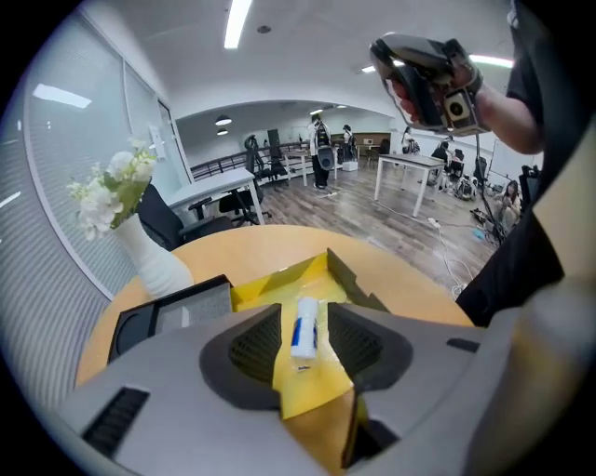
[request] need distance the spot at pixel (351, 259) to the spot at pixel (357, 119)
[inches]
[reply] 278.9 in.
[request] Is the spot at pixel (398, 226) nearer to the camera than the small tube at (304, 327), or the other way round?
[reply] The small tube at (304, 327).
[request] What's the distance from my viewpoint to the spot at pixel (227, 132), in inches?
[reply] 151.3 in.
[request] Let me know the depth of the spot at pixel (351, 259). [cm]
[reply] 30.2 cm.
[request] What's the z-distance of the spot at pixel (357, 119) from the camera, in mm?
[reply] 4669 mm.
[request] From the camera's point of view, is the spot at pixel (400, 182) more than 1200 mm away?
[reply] Yes.
